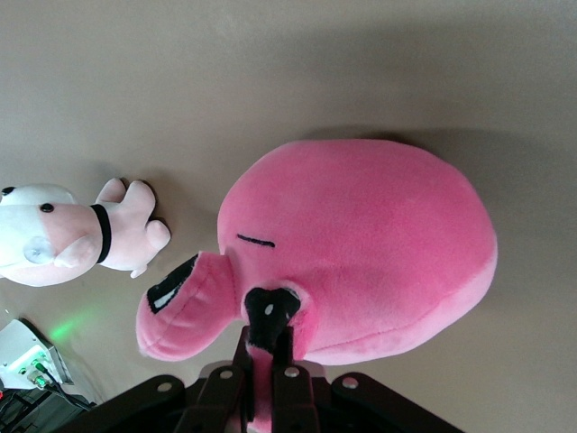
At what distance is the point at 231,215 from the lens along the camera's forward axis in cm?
21.7

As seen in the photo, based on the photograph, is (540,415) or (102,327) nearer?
(540,415)

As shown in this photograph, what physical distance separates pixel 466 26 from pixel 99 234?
0.398 m

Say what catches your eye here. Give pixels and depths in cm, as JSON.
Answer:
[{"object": "table", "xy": [288, 63], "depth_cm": 29.5}, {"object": "pink toy", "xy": [361, 244], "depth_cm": 18.7}]

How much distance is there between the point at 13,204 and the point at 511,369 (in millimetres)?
511

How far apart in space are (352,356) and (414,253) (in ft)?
0.214

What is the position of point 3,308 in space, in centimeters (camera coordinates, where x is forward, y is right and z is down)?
(103.8, -86.3, 27.3)

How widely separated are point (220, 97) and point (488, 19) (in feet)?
0.756

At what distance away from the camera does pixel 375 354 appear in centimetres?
19.1

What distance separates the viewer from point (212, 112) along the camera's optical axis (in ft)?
1.163

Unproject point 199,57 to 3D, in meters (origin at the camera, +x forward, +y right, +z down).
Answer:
(0.333, -0.087, -0.154)

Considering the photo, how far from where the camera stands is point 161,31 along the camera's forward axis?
13.36 inches

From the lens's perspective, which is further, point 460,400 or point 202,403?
point 460,400

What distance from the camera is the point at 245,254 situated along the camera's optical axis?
196 millimetres

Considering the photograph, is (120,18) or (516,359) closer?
(516,359)

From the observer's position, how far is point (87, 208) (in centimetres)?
39.6

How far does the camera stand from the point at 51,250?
0.346 meters

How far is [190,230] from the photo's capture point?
1.491 feet
